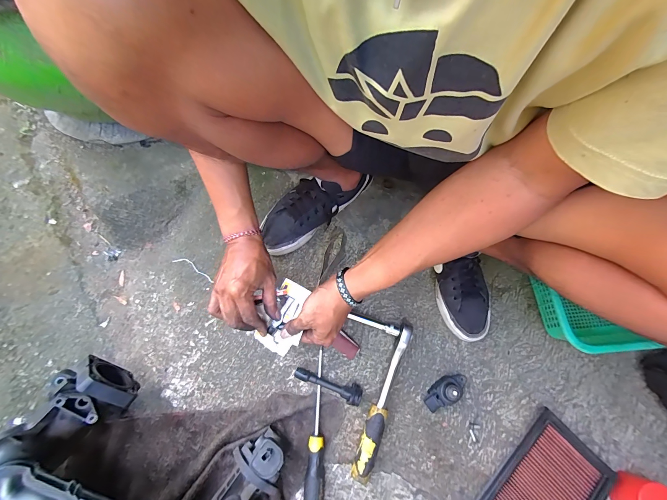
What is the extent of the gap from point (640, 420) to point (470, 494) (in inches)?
13.61

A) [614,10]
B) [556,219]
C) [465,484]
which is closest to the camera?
[614,10]

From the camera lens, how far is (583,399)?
21.74 inches

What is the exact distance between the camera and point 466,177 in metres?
0.32

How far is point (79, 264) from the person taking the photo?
1.992 ft

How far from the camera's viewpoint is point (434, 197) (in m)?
0.34

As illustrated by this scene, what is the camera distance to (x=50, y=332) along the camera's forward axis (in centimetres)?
55.6

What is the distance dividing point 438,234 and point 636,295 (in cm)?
17.6

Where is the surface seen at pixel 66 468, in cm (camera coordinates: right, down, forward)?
(-42.5, 34.8, 47.4)

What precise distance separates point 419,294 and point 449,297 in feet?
0.20

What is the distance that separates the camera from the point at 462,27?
0.17 m

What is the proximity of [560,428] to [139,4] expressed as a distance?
732 millimetres

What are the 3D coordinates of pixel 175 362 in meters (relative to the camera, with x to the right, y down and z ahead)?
(-0.295, 0.211, 0.555)

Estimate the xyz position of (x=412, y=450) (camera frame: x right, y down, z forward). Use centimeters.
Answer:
(13.5, 34.2, 50.8)

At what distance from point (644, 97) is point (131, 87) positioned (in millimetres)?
301

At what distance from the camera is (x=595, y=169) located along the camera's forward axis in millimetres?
211

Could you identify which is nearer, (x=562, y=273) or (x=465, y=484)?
(x=562, y=273)

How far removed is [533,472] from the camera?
0.49m

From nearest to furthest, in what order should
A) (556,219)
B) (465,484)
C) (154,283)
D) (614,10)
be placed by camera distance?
(614,10), (556,219), (465,484), (154,283)

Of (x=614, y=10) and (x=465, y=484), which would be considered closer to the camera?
(x=614, y=10)

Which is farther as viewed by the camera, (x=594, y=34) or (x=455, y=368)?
(x=455, y=368)

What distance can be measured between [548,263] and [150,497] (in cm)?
65.5

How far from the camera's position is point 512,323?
23.19 inches
